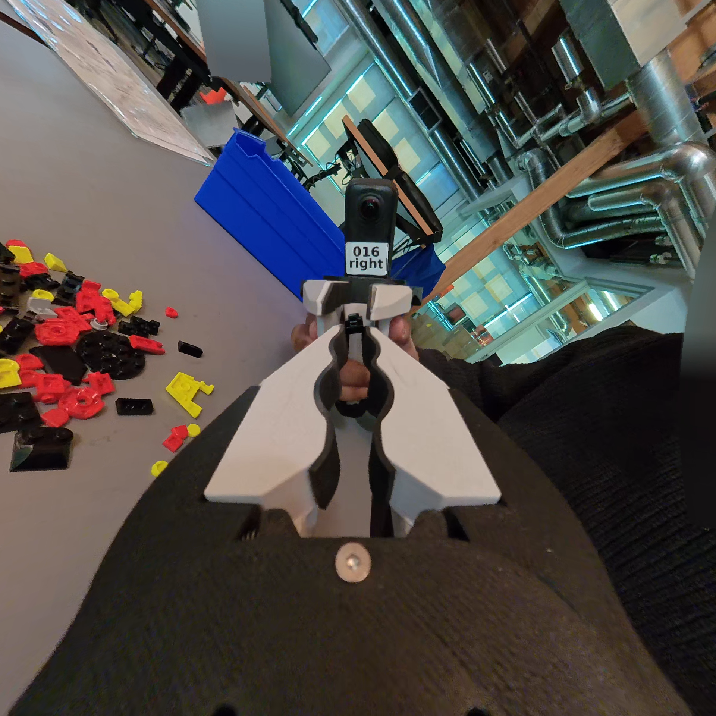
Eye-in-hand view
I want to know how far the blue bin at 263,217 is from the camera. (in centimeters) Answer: 40.6 cm from the camera.
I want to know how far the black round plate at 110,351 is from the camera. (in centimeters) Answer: 17.1 cm from the camera.
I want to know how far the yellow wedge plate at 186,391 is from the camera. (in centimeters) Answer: 19.3 cm from the camera.
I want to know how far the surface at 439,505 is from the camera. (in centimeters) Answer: 6.4 cm from the camera.
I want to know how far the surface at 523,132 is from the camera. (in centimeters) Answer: 368.4 cm from the camera.
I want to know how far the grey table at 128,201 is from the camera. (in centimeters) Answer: 27.9 cm from the camera.
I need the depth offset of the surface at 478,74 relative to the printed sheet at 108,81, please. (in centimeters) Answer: 313.7 cm farther.
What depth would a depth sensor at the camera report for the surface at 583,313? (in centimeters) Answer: I'd estimate 393.9 cm.
